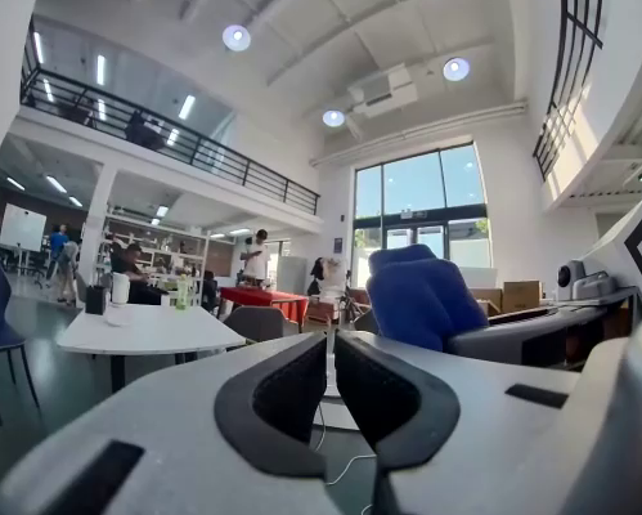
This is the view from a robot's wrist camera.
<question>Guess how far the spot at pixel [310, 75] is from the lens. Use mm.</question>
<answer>That's 3856 millimeters.</answer>
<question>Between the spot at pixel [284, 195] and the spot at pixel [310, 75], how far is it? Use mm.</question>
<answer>The distance is about 3412 millimeters.</answer>
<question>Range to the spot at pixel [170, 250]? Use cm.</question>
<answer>The camera is 309.2 centimeters from the spot at pixel [170, 250].</answer>
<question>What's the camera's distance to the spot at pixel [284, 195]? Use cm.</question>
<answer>Looks like 530.7 centimeters.</answer>
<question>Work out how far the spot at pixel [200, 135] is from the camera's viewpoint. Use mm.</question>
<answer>About 3308 millimeters.</answer>
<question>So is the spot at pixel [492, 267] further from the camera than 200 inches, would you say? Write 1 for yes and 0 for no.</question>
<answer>0</answer>
